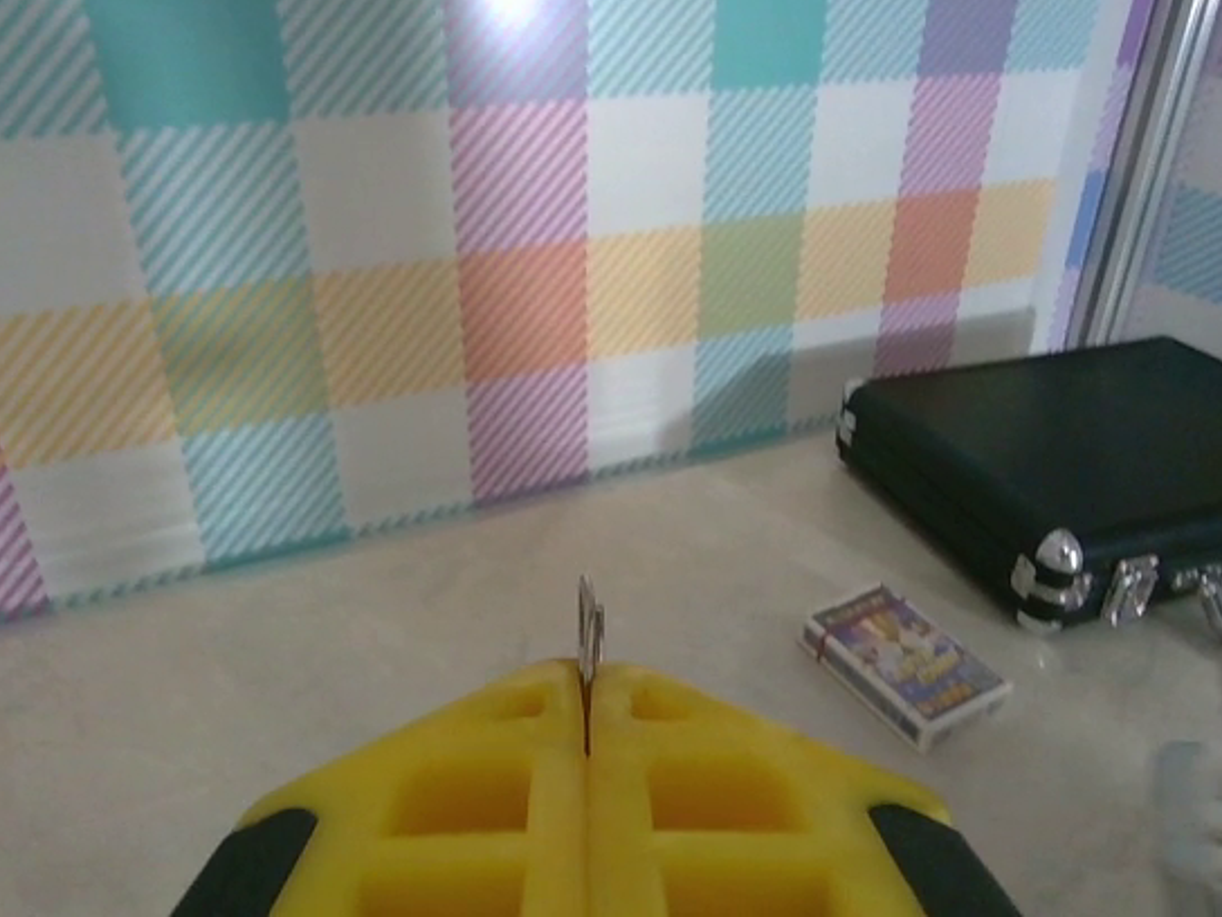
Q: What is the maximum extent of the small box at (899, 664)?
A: 86 mm.
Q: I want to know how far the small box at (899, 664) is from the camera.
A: 437 mm.
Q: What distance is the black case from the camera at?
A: 499 mm.
